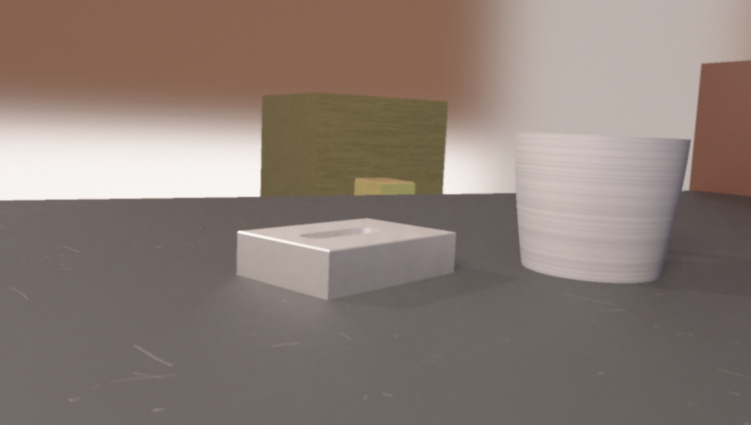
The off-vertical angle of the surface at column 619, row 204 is 7°.
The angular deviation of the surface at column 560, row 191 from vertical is 6°.
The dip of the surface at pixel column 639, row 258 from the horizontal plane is 81°.
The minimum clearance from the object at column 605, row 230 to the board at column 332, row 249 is 3.9 cm.
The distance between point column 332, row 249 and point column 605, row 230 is 12.8 cm.
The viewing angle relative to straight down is 83°.
